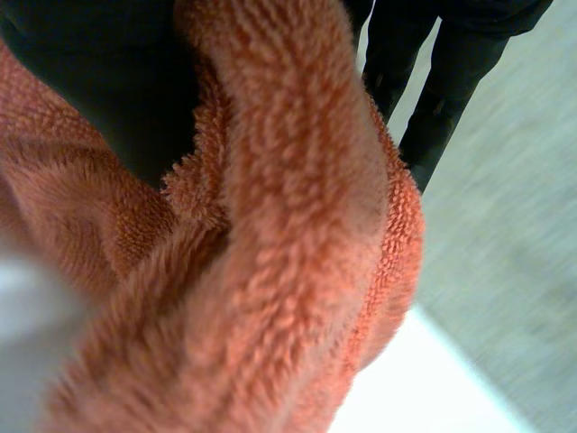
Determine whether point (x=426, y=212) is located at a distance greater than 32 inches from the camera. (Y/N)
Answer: N.
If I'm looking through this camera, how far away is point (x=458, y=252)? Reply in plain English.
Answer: Point (x=458, y=252) sits 20.1 inches from the camera.
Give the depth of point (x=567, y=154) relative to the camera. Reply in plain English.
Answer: The distance from the camera to point (x=567, y=154) is 18.0 inches.
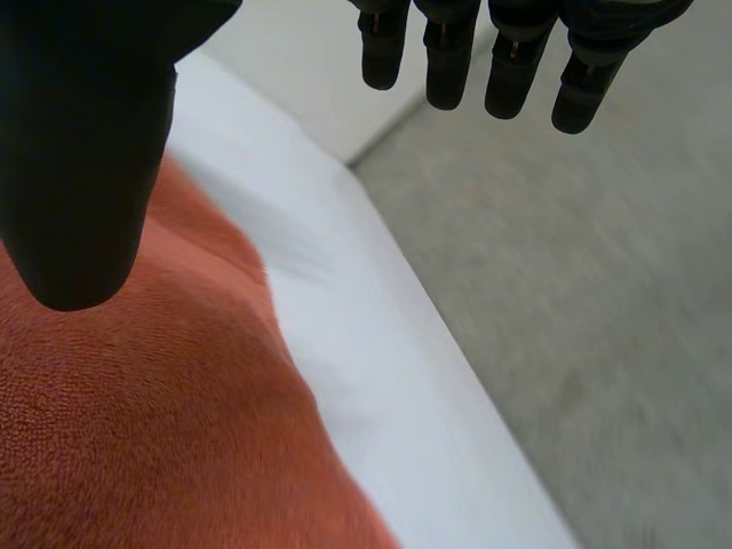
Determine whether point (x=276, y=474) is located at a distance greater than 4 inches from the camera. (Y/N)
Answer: Y.
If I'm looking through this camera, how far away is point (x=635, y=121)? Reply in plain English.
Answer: Point (x=635, y=121) sits 25.8 inches from the camera.
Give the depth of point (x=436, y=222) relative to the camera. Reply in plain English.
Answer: The distance from the camera to point (x=436, y=222) is 31.7 inches.
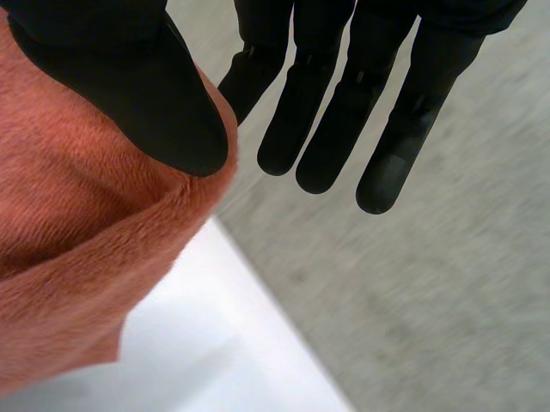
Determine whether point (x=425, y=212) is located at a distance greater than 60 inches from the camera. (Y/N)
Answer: N.
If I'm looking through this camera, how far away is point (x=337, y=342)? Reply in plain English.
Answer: Point (x=337, y=342) sits 24.9 inches from the camera.
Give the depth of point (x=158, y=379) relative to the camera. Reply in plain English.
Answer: The distance from the camera to point (x=158, y=379) is 13.7 inches.
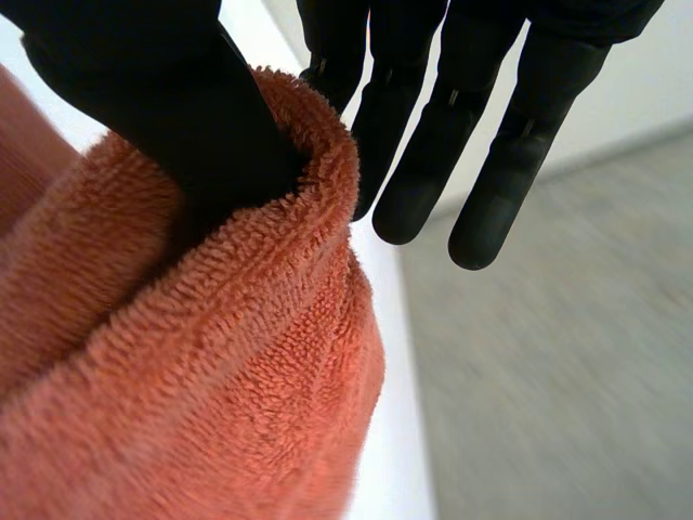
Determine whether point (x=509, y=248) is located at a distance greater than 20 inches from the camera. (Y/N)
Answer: Y.
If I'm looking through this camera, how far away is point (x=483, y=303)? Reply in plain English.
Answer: Point (x=483, y=303) sits 29.7 inches from the camera.
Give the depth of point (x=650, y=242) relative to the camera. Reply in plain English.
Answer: The distance from the camera to point (x=650, y=242) is 26.9 inches.
